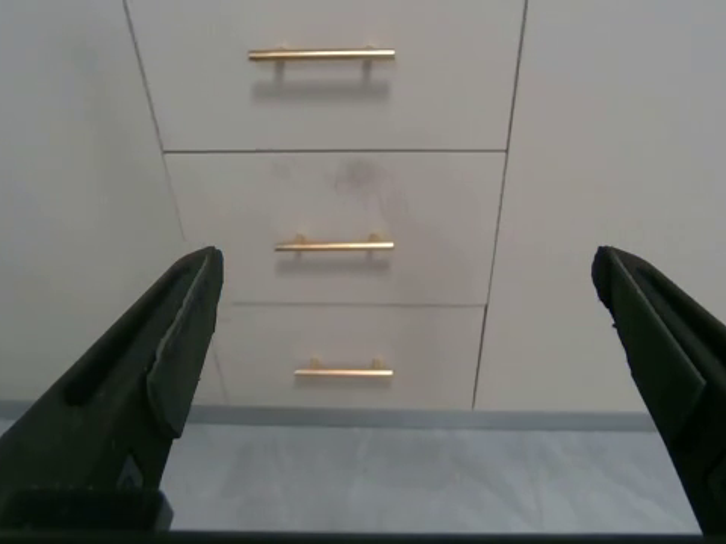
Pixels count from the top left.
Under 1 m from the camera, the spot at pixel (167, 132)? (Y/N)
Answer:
Y
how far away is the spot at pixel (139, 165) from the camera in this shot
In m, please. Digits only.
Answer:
0.602
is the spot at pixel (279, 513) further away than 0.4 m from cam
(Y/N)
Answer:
Y
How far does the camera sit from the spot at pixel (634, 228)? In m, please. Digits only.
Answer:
0.627
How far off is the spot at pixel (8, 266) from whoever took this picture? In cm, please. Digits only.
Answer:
71.8
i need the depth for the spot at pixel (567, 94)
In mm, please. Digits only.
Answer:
530
